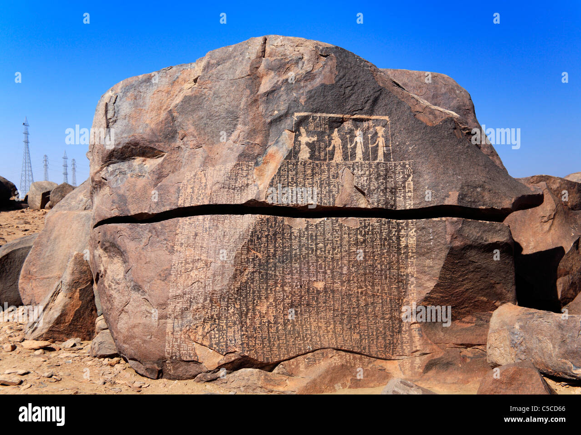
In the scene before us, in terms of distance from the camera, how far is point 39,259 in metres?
5.96

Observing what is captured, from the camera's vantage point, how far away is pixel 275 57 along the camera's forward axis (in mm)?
4544

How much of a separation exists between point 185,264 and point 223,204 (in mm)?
681

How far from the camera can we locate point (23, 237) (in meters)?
6.62

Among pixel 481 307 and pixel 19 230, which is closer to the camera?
pixel 481 307

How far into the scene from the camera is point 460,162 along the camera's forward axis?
4420mm

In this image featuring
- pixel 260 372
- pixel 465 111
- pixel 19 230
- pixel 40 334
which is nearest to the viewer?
pixel 260 372

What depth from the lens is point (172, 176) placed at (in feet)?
14.7

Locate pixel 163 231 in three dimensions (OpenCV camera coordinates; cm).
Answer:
(-125, 14, 432)

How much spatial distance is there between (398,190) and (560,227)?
2708 millimetres

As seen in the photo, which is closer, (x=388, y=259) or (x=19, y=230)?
(x=388, y=259)

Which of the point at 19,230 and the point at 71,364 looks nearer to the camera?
the point at 71,364

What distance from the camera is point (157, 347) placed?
13.4ft

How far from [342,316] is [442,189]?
1.57 metres

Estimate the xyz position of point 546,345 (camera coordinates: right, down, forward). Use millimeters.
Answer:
(2181, 1090, 3730)

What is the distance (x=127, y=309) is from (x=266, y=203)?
68.0 inches

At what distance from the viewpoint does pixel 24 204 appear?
1258 centimetres

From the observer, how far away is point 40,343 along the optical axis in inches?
184

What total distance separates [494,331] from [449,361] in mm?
504

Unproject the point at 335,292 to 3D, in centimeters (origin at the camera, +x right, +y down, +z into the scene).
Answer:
(43, 71, 415)

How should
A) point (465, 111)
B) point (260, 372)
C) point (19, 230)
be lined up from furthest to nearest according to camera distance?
point (19, 230) → point (465, 111) → point (260, 372)

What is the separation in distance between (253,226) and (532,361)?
108 inches
